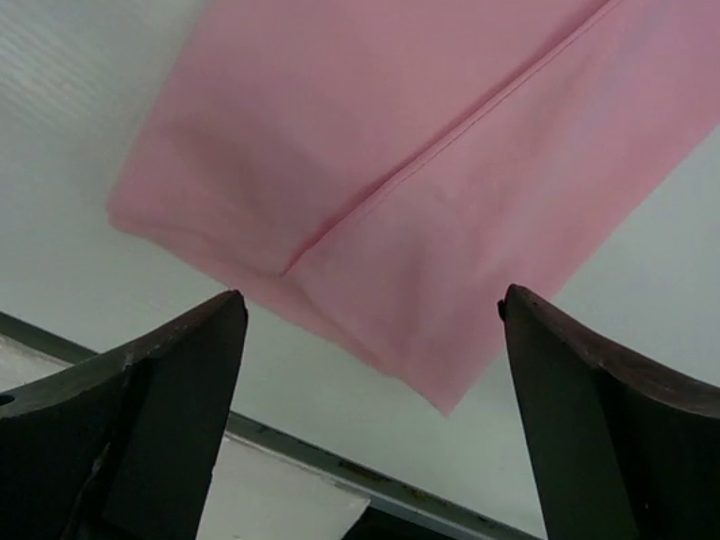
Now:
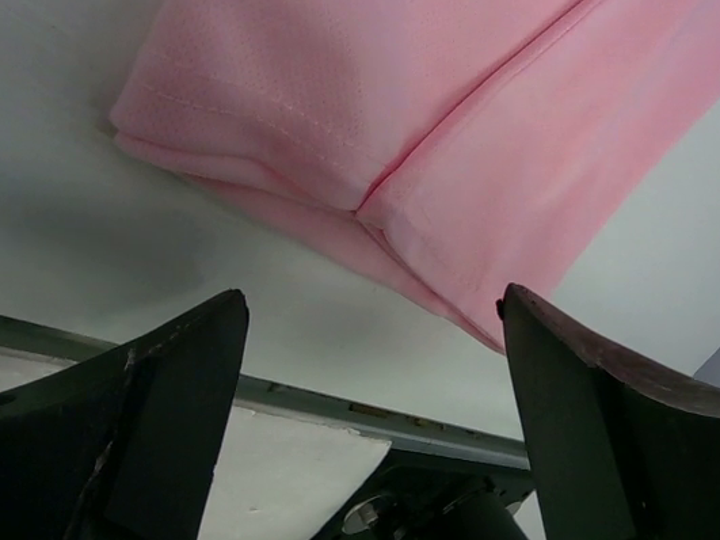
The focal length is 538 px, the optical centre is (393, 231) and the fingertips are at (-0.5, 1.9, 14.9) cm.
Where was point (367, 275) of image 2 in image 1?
[310, 329]
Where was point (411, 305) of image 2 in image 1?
[359, 363]
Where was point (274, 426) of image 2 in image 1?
[254, 460]
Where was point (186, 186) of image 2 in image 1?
[159, 251]
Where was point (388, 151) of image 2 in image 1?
[304, 231]
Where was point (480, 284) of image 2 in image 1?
[407, 345]
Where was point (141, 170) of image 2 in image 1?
[128, 238]
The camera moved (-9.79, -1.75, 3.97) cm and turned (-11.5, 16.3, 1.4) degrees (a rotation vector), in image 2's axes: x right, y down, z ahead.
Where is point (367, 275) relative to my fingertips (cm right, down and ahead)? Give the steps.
In image 1: (310, 329)
Lens distortion: small
Corrected for the turn = (310, 329) rotated by (11.5, -16.3, -1.4) degrees = (145, 227)
Shift in x = 145 - 367 = -222 px
Pixels from centre = 145 - 393 = -248 px
Depth = (focal length * move right - pixels from centre * move ahead) / shift = (538 * (-9.79) - (-248) * 3.97) / (-222) = (-5267.02 - (-984.56)) / (-222) = -4282.46 / (-222) = 19.3 cm
Right of the camera = (x - centre x) * depth / focal length = (367 - 393) * 19.3 / 538 = -0.9 cm
Down from the camera = (y - centre y) * depth / focal length = (275 - 231) * 19.3 / 538 = 1.6 cm
Offset = (right, down, depth) - fingertips = (-0.9, 1.6, 19.3) - (-0.5, 1.9, 14.9) = (-0.4, -0.3, 4.4) cm
Between the fingers? no
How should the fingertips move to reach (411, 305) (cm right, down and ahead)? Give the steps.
In image 1: (359, 363)
Lens distortion: small
Corrected for the turn = (359, 363) rotated by (11.5, -16.3, -1.4) degrees = (203, 259)
Shift in x = 203 - 411 = -208 px
Pixels from centre = 203 - 393 = -190 px
Depth = (focal length * move right - pixels from centre * move ahead) / shift = (538 * (-9.79) - (-190) * 3.97) / (-208) = (-5267.02 - (-754.3)) / (-208) = -4512.72 / (-208) = 21.7 cm
Right of the camera = (x - centre x) * depth / focal length = (411 - 393) * 21.7 / 538 = 0.7 cm
Down from the camera = (y - centre y) * depth / focal length = (305 - 231) * 21.7 / 538 = 3.0 cm
Offset = (right, down, depth) - fingertips = (0.7, 3.0, 21.7) - (-0.5, 1.9, 14.9) = (1.2, 1.1, 6.8) cm
Between the fingers? no
